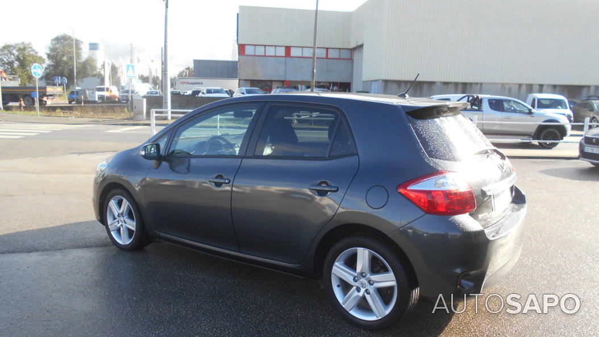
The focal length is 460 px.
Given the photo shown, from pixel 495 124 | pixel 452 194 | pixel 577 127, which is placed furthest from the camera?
pixel 577 127

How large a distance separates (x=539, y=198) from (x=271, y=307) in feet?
18.9

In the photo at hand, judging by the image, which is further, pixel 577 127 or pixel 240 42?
pixel 240 42

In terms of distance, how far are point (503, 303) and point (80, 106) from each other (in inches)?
1382

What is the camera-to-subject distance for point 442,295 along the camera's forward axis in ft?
9.89

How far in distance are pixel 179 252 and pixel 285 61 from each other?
4271 centimetres

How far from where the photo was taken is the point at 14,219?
19.7ft

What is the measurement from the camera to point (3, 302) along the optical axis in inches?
144

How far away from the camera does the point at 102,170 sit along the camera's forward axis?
4965mm

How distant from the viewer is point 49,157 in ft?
38.5

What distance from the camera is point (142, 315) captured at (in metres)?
3.50

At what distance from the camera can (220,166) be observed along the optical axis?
396 cm

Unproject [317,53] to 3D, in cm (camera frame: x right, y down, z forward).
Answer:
(180, -1161, 4638)

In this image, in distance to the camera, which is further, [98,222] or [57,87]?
[57,87]

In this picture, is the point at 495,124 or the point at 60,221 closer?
the point at 60,221

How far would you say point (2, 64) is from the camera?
66625 millimetres

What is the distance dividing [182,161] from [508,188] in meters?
2.81

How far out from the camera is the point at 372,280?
10.5 feet

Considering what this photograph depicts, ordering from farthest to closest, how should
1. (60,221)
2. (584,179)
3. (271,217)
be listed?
1. (584,179)
2. (60,221)
3. (271,217)

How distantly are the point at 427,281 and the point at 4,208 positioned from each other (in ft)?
20.1

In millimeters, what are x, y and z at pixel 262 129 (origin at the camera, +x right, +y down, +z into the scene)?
(-311, -328, 3850)

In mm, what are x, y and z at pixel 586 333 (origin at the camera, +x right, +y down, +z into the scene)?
(2025, 1168, 3254)

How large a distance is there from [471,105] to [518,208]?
12912mm
